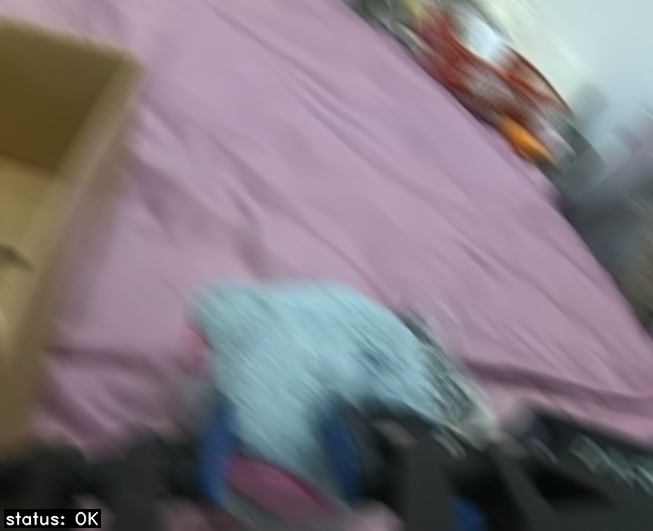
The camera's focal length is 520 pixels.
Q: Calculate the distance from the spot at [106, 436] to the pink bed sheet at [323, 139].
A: ~29.0 cm
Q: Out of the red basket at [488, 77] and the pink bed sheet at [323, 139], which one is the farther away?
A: the red basket
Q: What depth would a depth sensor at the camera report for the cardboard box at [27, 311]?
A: ~13.5 cm
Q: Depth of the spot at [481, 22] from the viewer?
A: ~65.6 cm
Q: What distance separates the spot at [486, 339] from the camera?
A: ~34.0 cm
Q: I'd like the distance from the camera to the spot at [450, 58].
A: ~58.6 cm
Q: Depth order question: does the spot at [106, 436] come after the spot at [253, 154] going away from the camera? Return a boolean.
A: false
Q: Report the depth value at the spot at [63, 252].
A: ~17.1 cm
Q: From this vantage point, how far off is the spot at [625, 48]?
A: ~80.4 cm
